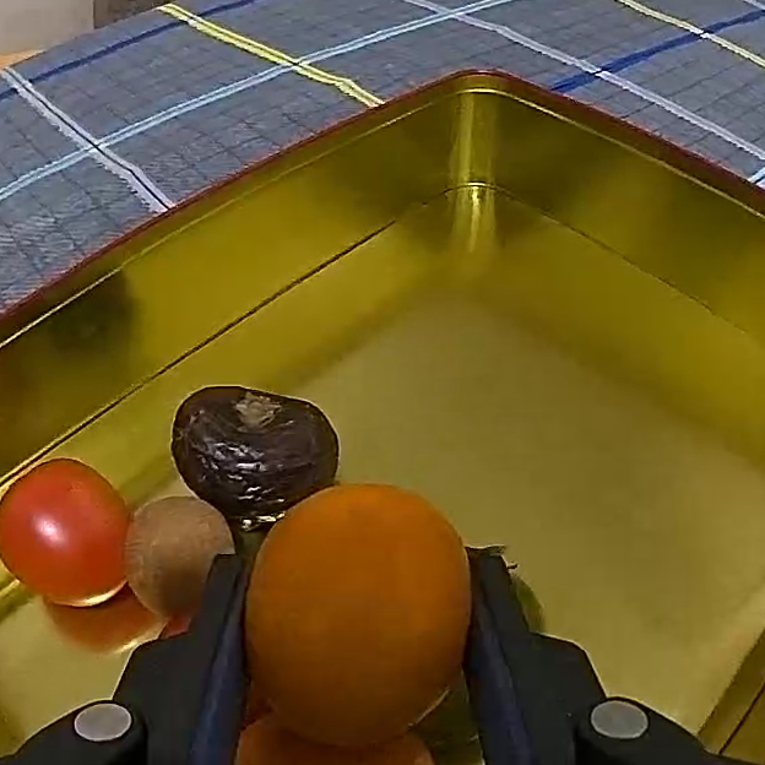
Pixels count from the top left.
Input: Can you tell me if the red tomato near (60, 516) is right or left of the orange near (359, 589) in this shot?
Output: left
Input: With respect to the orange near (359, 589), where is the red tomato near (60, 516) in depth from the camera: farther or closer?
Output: farther
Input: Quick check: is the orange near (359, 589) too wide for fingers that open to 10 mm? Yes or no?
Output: Yes.
